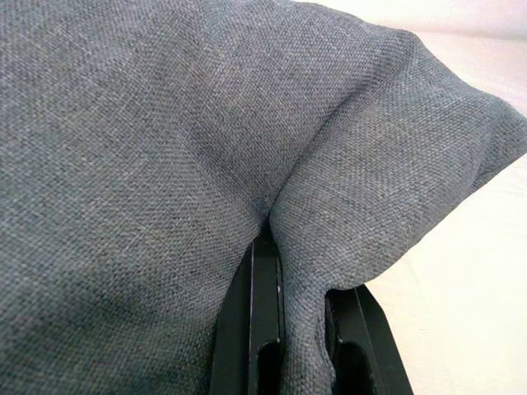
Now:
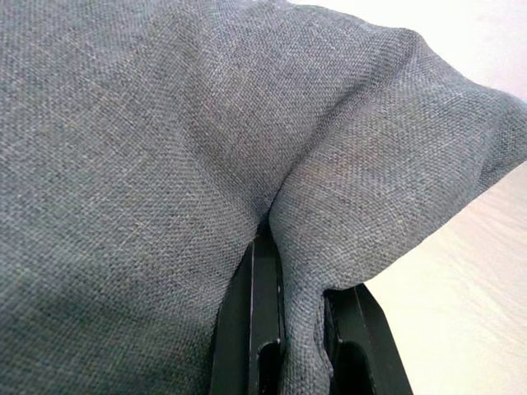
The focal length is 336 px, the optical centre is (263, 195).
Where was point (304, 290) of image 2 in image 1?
moved
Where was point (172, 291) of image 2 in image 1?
moved
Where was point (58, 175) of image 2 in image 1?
moved
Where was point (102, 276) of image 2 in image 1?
moved
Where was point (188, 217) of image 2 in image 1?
moved
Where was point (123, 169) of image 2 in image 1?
moved
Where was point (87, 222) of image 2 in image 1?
moved
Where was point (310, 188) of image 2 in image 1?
moved
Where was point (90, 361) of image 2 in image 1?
moved
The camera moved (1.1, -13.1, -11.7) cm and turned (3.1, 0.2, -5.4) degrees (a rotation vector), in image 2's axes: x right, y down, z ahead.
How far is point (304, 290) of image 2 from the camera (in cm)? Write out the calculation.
In image 1: it moved, so can't triangulate
Estimated depth ≈ 6.7 cm
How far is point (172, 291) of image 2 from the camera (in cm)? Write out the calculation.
In image 1: it moved, so can't triangulate
Estimated depth ≈ 7.0 cm
